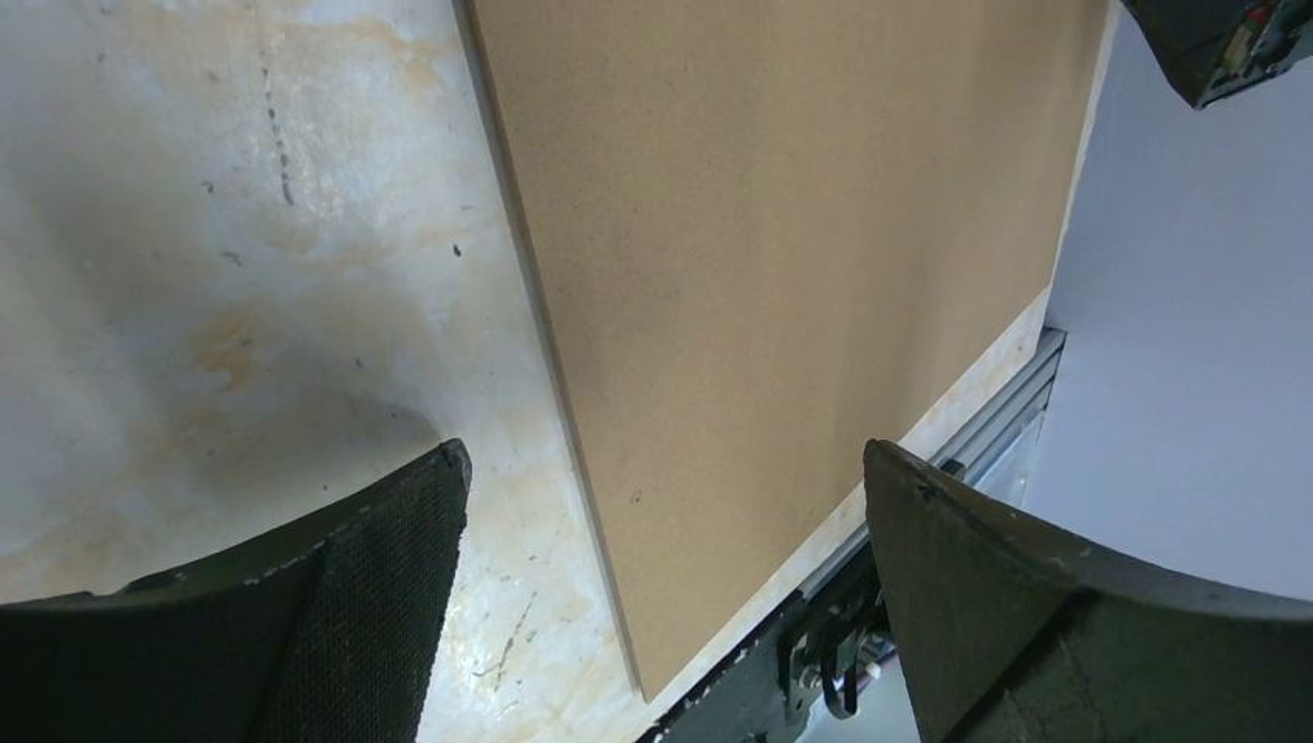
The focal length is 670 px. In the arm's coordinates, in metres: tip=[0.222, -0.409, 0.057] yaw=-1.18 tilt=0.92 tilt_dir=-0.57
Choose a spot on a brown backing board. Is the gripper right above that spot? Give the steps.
Brown backing board: at (795, 161)
Going straight down, the gripper lands at: (550, 402)
Offset right in the picture ≈ 0.100 m
Offset up in the picture ≈ 0.055 m
Picture right, in the arm's axes = (cos(yaw), sin(yaw)) = (cos(-1.18), sin(-1.18)) = (0.381, -0.925)
Picture up, in the arm's axes = (-sin(yaw), cos(yaw)) = (0.925, 0.381)
Move = offset right · picture right + offset up · picture up = 0.100 · (0.381, -0.925) + 0.055 · (0.925, 0.381) = (0.089, -0.072) m
Target = tip + move = (0.222, -0.409) + (0.089, -0.072) = (0.311, -0.481) m
Distance to move = √(0.089² + (-0.072)²) = 0.114 m
Lined up (within 0.02 m)? 0.114 ≥ 0.02, so no
